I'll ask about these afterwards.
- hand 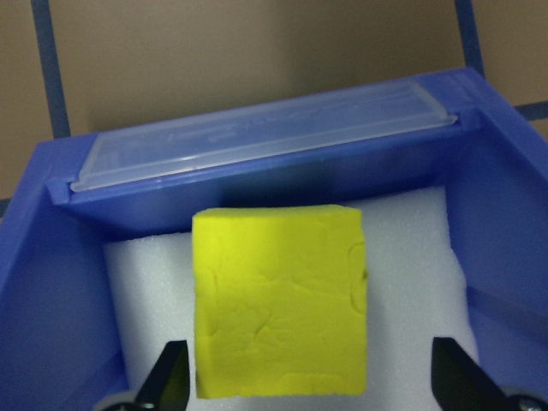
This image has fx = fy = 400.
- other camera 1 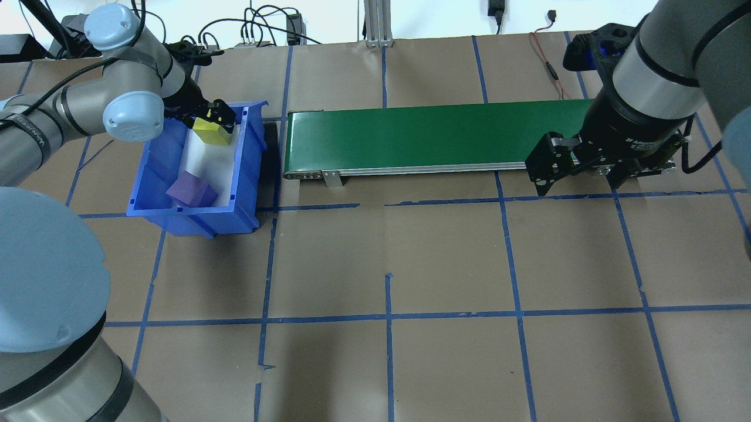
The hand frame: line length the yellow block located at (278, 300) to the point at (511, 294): 9.6 centimeters
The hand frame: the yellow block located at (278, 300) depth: 13.2 centimeters
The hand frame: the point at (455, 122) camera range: 16.0 centimeters
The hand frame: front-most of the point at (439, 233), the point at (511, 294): the point at (511, 294)
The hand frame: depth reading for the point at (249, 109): 17.9 centimeters
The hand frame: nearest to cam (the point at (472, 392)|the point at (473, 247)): the point at (472, 392)
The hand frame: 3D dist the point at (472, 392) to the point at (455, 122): 10.0 centimeters
